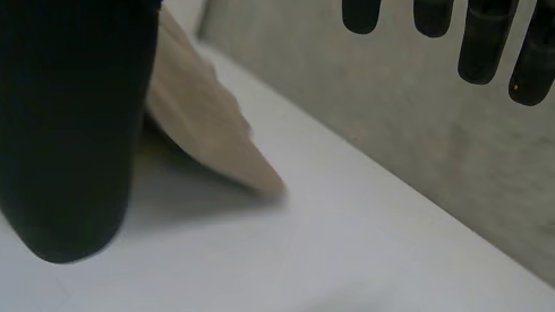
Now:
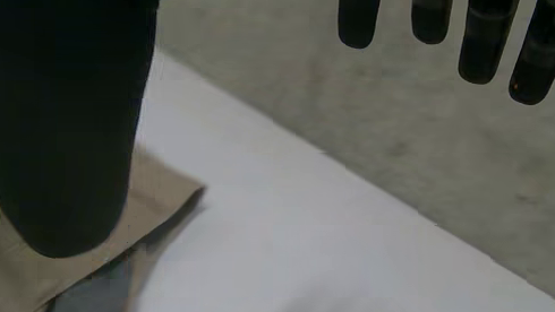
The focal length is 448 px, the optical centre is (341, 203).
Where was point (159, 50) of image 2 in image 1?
[296, 106]
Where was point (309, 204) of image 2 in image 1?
[459, 291]
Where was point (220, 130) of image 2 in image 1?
[359, 196]
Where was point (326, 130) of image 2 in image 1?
[468, 199]
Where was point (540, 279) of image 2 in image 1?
out of view
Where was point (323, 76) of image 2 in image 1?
[469, 140]
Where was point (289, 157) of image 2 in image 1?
[430, 230]
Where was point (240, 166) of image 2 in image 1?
[384, 242]
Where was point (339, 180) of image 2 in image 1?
[483, 258]
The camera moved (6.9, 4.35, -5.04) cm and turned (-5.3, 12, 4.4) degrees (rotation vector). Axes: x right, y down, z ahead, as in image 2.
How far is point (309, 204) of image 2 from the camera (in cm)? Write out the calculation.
In image 1: (459, 291)
Lens distortion: small
With the camera's turn undone = (459, 291) rotated by (5.3, -12, -4.4) degrees = (366, 241)
Shift in x = 366 - 309 = 57 px
Pixels from centre = 366 - 341 = 25 px
Depth = (focal length * move right - pixels from centre * move ahead) / shift = (448 * 6.9 - 25 * (-5.04)) / 57 = (3091.2 - (-126)) / 57 = 3217.2 / 57 = 56.4 cm
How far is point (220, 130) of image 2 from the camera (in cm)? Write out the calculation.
In image 1: (359, 196)
Lens distortion: small
With the camera's turn undone = (359, 196) rotated by (5.3, -12, -4.4) degrees = (262, 156)
Shift in x = 262 - 220 = 42 px
Pixels from centre = 262 - 341 = -79 px
Depth = (focal length * move right - pixels from centre * move ahead) / shift = (448 * 6.9 - (-79) * (-5.04)) / 42 = (3091.2 - 398.16) / 42 = 2693.04 / 42 = 64.1 cm
